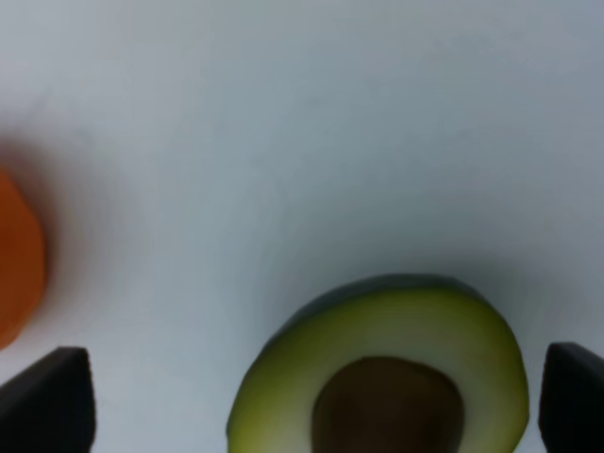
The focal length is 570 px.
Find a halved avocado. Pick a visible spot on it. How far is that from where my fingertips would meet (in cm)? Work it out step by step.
Where the fingertips would meet: at (315, 371), depth ≈ 12.0 cm
Halved avocado: at (397, 363), depth ≈ 14.1 cm
Ahead = object depth − fingertip depth = 14.1 − 12.0 = 2.1 cm
Right of the fingertips ≈ 2.0 cm
Down from the fingertips ≈ 0.3 cm
Straight-line distance = √(ahead² + right² + down²) = √(2.1² + 2.0² + 0.3²) = 2.9 cm
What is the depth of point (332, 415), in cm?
14.3
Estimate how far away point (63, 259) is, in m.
0.20
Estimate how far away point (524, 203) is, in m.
0.17
